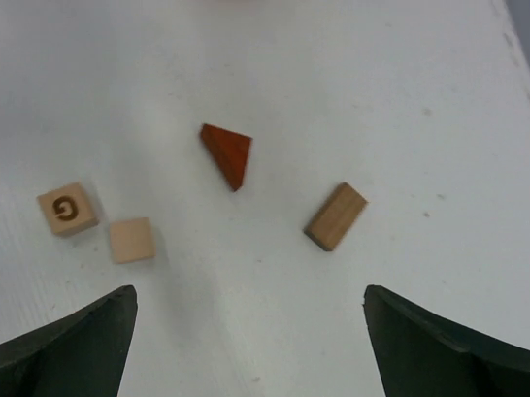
**Going by the picture, should the tan block @ <67, 208> be shifted right or left to make it more off-centre?
a. left
b. right**
a

**If the reddish triangle were moved slightly leftward in the frame, would it get farther from the tan block @ <67, 208> in the image?
a. no
b. yes**
a

**Taking image rows numbered from the bottom, is the row of the tan block @ <67, 208> minus the row of the reddish triangle negative or positive?
a. positive
b. negative**
b

**If the items were numbered upward starting from the bottom of the picture, which of the reddish triangle or the tan block @ <67, 208> gets the larger number?
a. the reddish triangle
b. the tan block**
a

